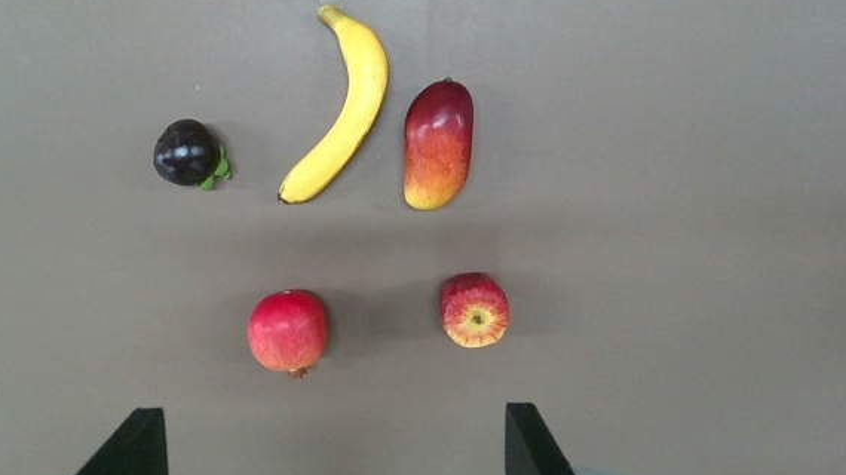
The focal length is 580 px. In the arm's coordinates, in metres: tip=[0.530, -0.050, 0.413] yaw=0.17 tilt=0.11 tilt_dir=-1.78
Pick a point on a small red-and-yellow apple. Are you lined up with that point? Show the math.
Small red-and-yellow apple: at (475, 306)
Going straight down, the gripper lands at: (383, 181)
Error right in the image ≈ 0.085 m
Error up in the image ≈ -0.108 m
Image right, in the arm's axes = (cos(yaw), sin(yaw)) = (cos(0.17), sin(0.17)) = (0.986, 0.169)
Image up, in the arm's axes = (-sin(yaw), cos(yaw)) = (-0.169, 0.986)
Move = error right × image right + error up × image up = 0.085 × (0.986, 0.169) + (-0.108) × (-0.169, 0.986) = (0.102, -0.092) m
New position = tip + move = (0.530, -0.050) + (0.102, -0.092) = (0.632, -0.142) m
Distance to move = √(0.102² + (-0.092)²) = 0.137 m
Lined up (within 0.02 m)? 0.137 ≥ 0.02, so no
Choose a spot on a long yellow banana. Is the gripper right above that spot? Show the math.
Long yellow banana: at (365, 60)
Going straight down, the gripper lands at: (383, 181)
Error right in the image ≈ -0.013 m
Error up in the image ≈ 0.118 m
Image right, in the arm's axes = (cos(yaw), sin(yaw)) = (cos(0.17), sin(0.17)) = (0.986, 0.169)
Image up, in the arm's axes = (-sin(yaw), cos(yaw)) = (-0.169, 0.986)
Move = error right × image right + error up × image up = -0.013 × (0.986, 0.169) + 0.118 × (-0.169, 0.986) = (-0.033, 0.114) m
New position = tip + move = (0.530, -0.050) + (-0.033, 0.114) = (0.497, 0.064) m
Distance to move = √((-0.033)² + 0.114²) = 0.119 m
Lined up (within 0.02 m)? 0.119 ≥ 0.02, so no
